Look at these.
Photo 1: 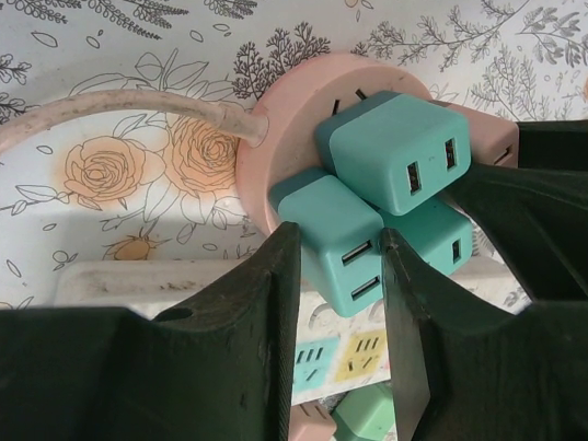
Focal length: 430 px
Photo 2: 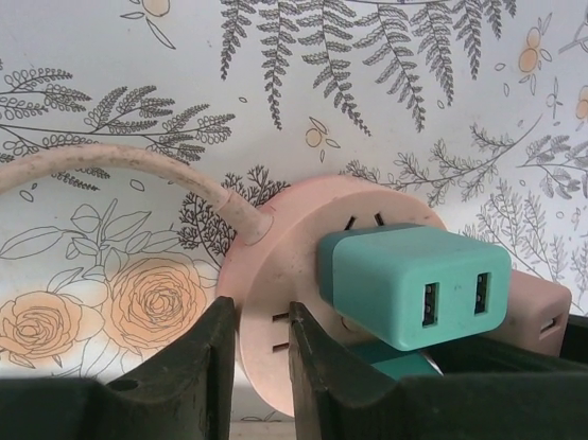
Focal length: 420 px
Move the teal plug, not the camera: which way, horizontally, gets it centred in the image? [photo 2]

left

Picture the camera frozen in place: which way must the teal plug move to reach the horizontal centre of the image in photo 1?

left

